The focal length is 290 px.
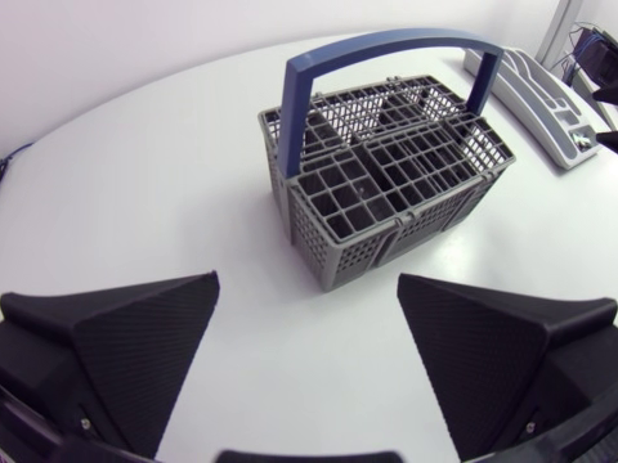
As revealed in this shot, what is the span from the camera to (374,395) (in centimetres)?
24.4

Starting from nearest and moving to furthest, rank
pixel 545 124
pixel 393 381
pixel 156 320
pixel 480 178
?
pixel 156 320, pixel 480 178, pixel 393 381, pixel 545 124

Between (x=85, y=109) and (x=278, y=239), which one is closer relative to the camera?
(x=278, y=239)

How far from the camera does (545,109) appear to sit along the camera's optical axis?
16.53 inches

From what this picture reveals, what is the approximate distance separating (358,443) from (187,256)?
26.5 cm

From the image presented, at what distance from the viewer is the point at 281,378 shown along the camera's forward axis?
0.25m

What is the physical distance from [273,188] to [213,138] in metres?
0.15

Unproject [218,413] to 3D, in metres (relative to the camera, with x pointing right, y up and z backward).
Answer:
(-0.086, -0.176, -0.231)

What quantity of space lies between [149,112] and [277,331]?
1.376ft

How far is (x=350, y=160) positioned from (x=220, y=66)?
434 millimetres

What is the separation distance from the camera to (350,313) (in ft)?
0.93

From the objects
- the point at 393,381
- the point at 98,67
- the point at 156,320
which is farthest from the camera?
the point at 98,67

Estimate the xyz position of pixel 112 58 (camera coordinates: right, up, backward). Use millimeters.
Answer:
(-379, 323, -391)

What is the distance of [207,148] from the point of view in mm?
383

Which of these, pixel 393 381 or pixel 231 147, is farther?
pixel 231 147

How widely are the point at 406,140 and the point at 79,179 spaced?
0.47 metres

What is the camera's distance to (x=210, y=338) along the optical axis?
267 mm

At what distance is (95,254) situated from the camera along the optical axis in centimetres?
30.2

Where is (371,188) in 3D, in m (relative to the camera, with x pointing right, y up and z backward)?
(0.047, 0.032, -0.213)

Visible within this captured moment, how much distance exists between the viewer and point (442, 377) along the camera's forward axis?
0.07 metres

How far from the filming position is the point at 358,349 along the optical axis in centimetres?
26.6

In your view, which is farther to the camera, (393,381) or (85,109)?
(85,109)

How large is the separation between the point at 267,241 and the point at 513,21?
4.086 ft
